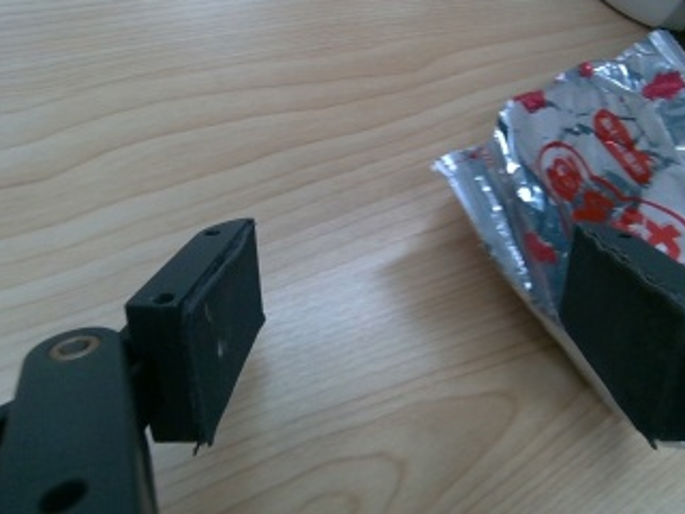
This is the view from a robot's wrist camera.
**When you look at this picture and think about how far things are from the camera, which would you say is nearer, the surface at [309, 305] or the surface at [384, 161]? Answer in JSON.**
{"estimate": "surface at [309, 305]"}

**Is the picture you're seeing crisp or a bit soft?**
It's a bit soft, with fine details slightly blurred.

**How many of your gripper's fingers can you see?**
I can see two gripper fingers.

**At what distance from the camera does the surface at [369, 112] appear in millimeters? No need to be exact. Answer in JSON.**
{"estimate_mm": 171}

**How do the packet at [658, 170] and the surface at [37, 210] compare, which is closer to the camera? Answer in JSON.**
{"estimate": "surface at [37, 210]"}

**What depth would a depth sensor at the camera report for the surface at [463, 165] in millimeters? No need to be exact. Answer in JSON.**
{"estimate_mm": 124}

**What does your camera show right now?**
My black gripper fingers are open above a light wood-grain surface, with a shiny silver packet with red markings on the right.

